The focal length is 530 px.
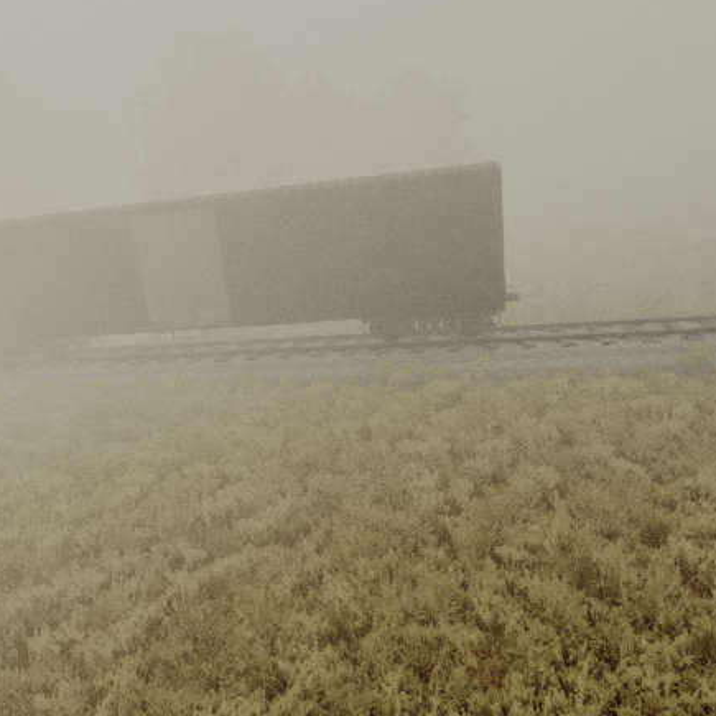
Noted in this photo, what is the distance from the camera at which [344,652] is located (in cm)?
568

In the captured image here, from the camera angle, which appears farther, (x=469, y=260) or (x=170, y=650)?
(x=469, y=260)

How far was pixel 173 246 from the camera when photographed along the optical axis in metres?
19.2

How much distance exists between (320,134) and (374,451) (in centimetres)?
2932

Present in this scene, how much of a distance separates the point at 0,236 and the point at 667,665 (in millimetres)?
19598

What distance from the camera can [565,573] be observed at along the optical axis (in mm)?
5970

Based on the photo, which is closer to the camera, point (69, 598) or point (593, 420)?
point (69, 598)

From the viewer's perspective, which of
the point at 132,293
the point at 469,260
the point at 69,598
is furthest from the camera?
the point at 132,293

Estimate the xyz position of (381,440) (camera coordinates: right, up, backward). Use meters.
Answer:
(0.44, -1.56, -10.02)

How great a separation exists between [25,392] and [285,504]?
10737 millimetres

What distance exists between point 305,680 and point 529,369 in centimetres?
1011

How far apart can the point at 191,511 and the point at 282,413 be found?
4.32 meters

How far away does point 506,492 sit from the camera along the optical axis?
7691 millimetres

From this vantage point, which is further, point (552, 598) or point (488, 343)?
point (488, 343)

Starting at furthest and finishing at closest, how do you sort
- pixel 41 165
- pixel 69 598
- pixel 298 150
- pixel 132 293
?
1. pixel 41 165
2. pixel 298 150
3. pixel 132 293
4. pixel 69 598

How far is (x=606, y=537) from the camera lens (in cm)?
698

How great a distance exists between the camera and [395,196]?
14023 mm

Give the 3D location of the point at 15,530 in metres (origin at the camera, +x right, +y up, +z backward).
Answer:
(-5.35, -2.70, -8.24)

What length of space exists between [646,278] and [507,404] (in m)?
18.7

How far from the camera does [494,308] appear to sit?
1429 cm
